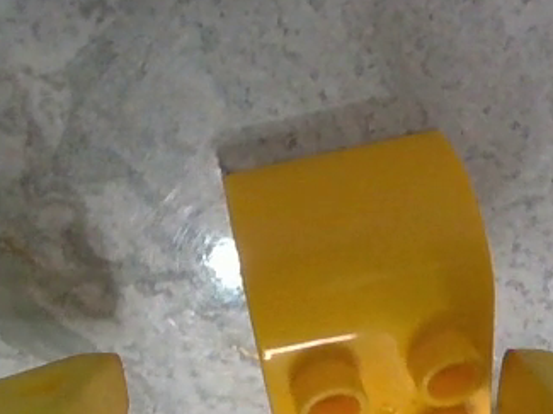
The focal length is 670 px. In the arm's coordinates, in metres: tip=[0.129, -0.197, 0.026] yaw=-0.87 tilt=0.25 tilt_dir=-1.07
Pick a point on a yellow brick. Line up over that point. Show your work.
Yellow brick: at (363, 307)
Spot straight below the gripper: (308, 387)
Offset right in the image ≈ 0.006 m
Offset up in the image ≈ 0.018 m
Image right, in the arm's axes = (cos(yaw), sin(yaw)) = (cos(-0.87), sin(-0.87)) = (0.645, -0.764)
Image up, in the arm's axes = (-sin(yaw), cos(yaw)) = (0.764, 0.645)
Move = offset right * image right + offset up * image up = 0.006 * (0.645, -0.764) + 0.018 * (0.764, 0.645) = (0.018, 0.007) m
New position = tip + move = (0.129, -0.197) + (0.018, 0.007) = (0.147, -0.190) m
Distance to move = sqrt(0.018^2 + 0.007^2) = 0.019 m
Lined up before the move (within 0.02 m)? 0.019 < 0.02, so yes
